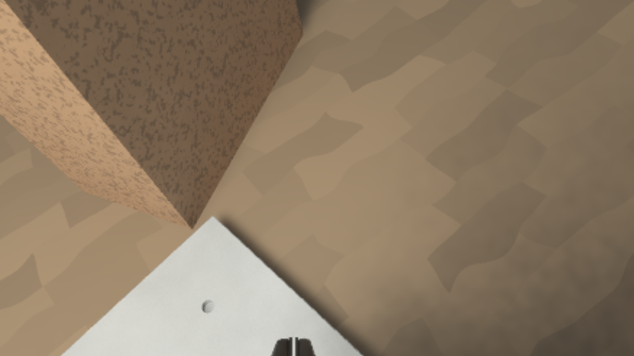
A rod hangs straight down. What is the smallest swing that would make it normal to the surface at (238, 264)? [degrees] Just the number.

0

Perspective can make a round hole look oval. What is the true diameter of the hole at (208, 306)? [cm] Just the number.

0.6

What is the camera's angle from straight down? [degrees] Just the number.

33

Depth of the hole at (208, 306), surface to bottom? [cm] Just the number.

0.3

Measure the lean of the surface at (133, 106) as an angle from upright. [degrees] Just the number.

0

